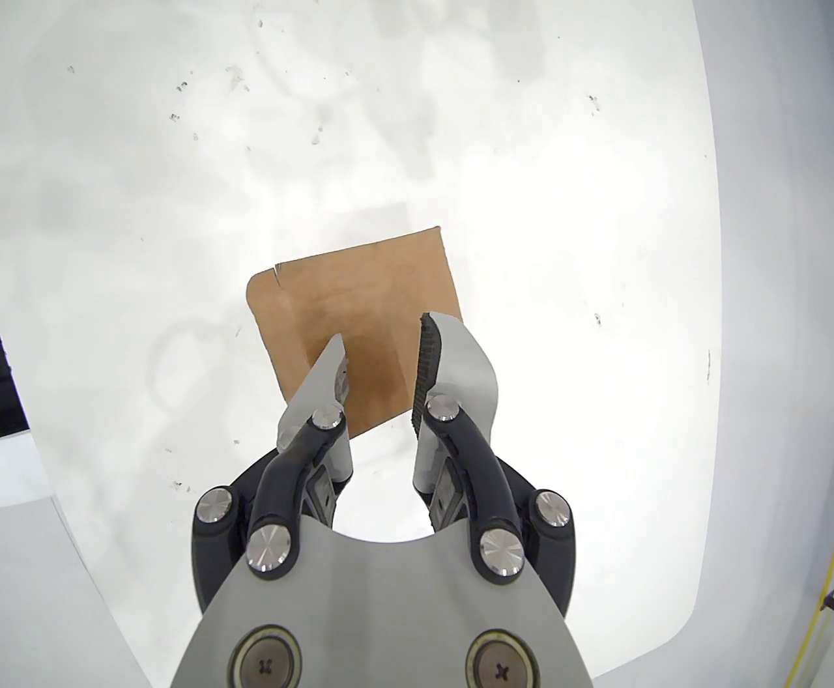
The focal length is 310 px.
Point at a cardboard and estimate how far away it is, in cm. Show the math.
Location: (369, 294)
Edge pixels: (340, 250), (381, 422)
Apparent span = √((381 − 340)² + (422 − 250)²) = 177 px
True span ≈ 7.7 cm
Distance from the camera = focal length × true span ÷ apparent span = 310 × 7.7 ÷ 177 = 13.5 cm
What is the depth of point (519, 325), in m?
0.254
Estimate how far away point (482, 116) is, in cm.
22.7
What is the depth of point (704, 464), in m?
0.309
